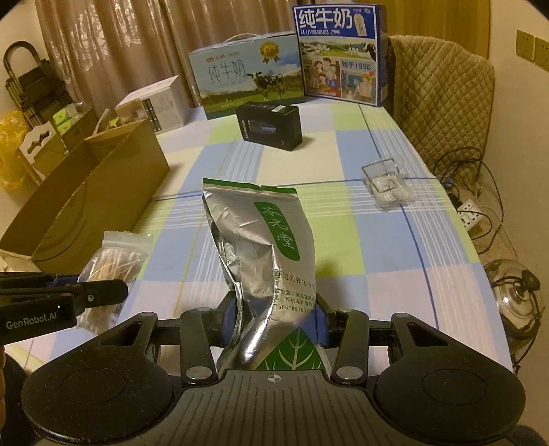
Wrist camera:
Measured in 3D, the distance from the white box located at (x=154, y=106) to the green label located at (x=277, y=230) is 0.65 meters.
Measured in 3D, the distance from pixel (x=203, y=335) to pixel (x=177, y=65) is 1.66 meters.
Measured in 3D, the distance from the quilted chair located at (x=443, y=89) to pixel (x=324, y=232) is 0.66 meters.
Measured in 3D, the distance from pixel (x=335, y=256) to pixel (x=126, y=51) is 1.78 meters.
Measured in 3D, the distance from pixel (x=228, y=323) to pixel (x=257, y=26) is 1.57 meters.
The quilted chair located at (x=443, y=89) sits 0.55 meters from the camera.
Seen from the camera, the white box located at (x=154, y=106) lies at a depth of 0.57 meters.
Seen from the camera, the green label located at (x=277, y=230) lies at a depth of 0.13 meters.
